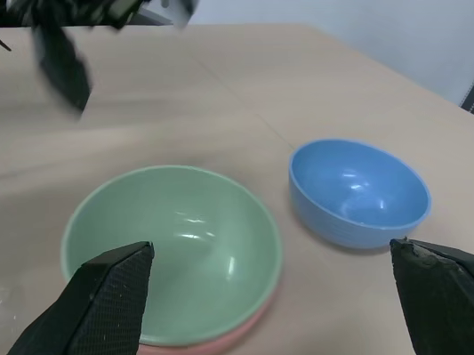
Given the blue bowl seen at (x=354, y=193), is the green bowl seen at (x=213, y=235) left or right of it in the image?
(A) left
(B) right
(A) left
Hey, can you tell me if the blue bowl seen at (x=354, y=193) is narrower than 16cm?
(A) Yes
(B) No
(A) Yes
